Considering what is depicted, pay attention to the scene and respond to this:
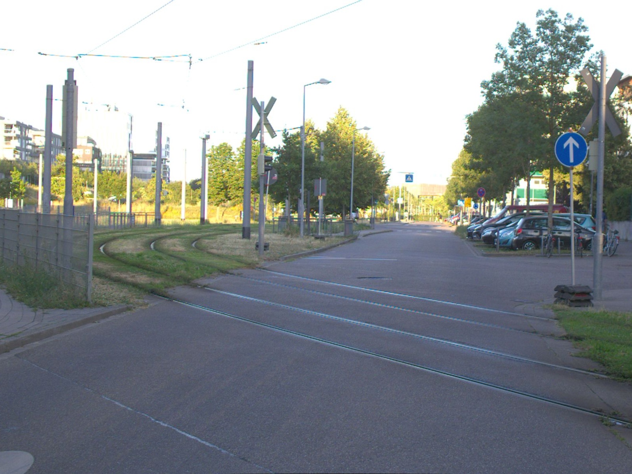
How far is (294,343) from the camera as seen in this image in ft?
50.6

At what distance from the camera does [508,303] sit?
74.9ft

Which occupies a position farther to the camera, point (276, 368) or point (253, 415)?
point (276, 368)

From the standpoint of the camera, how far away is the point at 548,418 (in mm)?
10145

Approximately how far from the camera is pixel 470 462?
8254 millimetres

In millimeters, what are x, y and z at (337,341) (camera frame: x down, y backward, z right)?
(1208, -15758, 247)

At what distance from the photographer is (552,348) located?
50.8 feet

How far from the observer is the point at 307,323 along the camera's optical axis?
17860mm

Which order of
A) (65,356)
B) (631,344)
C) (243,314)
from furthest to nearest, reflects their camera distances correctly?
(243,314) > (631,344) > (65,356)

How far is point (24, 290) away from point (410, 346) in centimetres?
843

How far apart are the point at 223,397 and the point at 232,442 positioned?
197 centimetres

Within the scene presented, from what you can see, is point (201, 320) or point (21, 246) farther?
point (21, 246)

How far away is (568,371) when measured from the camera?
43.1ft

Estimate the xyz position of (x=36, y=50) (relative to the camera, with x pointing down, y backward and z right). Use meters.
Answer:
(-5.20, -38.01, -7.83)

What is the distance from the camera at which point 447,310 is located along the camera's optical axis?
20676 mm

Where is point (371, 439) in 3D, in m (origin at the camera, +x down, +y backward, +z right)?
(1.34, -9.00, 0.37)

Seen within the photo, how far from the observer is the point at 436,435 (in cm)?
921

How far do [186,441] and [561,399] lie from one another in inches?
146

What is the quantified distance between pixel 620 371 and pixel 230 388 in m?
4.07

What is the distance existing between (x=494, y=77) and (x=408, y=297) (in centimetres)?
2862

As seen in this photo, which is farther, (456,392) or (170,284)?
(170,284)

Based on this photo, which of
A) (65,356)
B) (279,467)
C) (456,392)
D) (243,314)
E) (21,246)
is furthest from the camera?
(21,246)

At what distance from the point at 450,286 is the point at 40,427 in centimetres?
1851
